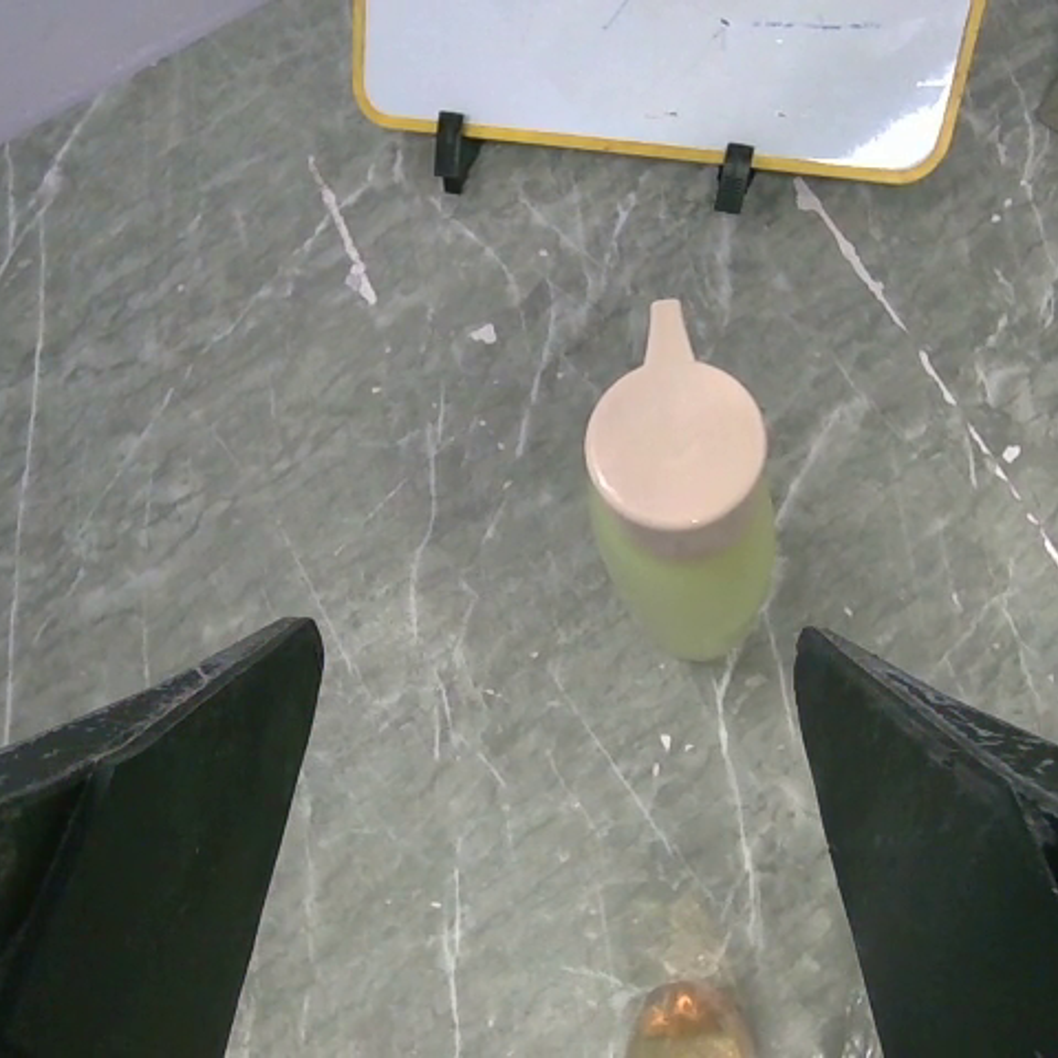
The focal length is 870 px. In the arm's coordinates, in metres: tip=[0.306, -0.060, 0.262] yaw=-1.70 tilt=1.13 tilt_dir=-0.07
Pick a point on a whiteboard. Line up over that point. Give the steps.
Whiteboard: pixel (836, 87)
Going straight down, the gripper lands at: (646, 717)
Offset right in the image ≈ 0.096 m
Offset up in the image ≈ 0.287 m
Image right, in the arm's axes = (cos(yaw), sin(yaw)) = (cos(-1.70), sin(-1.70)) = (-0.129, -0.992)
Image up, in the arm's axes = (-sin(yaw), cos(yaw)) = (0.992, -0.129)
Move = offset right × image right + offset up × image up = 0.096 × (-0.129, -0.992) + 0.287 × (0.992, -0.129) = (0.272, -0.132) m
Goal = tip + move = (0.306, -0.060) + (0.272, -0.132) = (0.578, -0.192) m
Distance to move = √(0.272² + (-0.132)²) = 0.302 m
Already lined up (within 0.02 m)? 0.302 ≥ 0.02, so no
